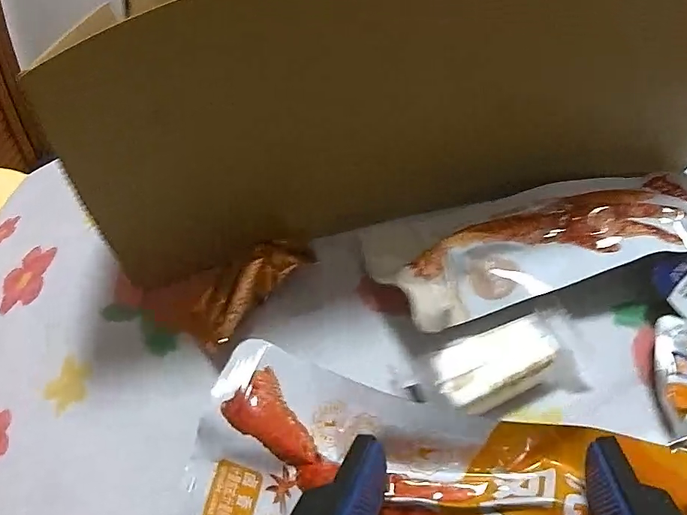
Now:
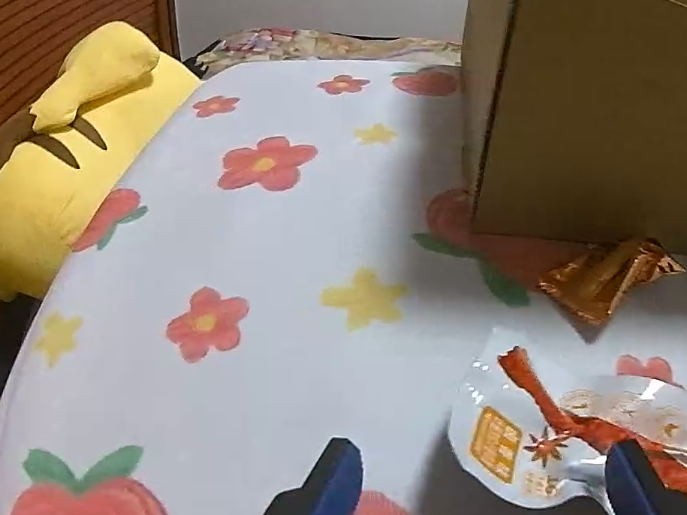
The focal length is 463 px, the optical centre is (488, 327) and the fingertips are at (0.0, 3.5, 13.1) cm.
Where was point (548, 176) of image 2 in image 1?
[155, 223]
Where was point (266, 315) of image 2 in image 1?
[19, 419]
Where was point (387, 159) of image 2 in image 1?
[98, 239]
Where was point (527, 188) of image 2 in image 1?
[148, 239]
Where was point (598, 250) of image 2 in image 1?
[222, 271]
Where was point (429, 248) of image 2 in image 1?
[110, 319]
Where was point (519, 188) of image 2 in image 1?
[143, 242]
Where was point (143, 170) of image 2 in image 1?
out of view
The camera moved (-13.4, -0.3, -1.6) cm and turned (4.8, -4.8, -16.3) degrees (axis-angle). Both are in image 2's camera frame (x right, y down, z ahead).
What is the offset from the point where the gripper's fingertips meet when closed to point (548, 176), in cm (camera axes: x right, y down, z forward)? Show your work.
Same point in image 1: (155, 223)
Lens distortion: too large to triangulate
Depth by eye ≈ 18.4 cm
Right of the camera ≈ 2.5 cm
Down from the camera ≈ -6.3 cm
Offset = (right, down, depth) - fingertips = (2.5, -6.3, 18.4) - (0.0, 3.5, 13.1) = (2.5, -9.8, 5.3) cm
Is that point where the fingertips would close? no
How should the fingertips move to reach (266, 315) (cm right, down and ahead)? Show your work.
Same point in image 1: (19, 419)
Lens distortion: too large to triangulate
Depth by eye ≈ 16.1 cm
Right of the camera ≈ -8.4 cm
Down from the camera ≈ -0.4 cm
Offset = (right, down, depth) - fingertips = (-8.4, -0.4, 16.1) - (0.0, 3.5, 13.1) = (-8.4, -3.9, 3.0) cm
Is that point where the fingertips would close? no
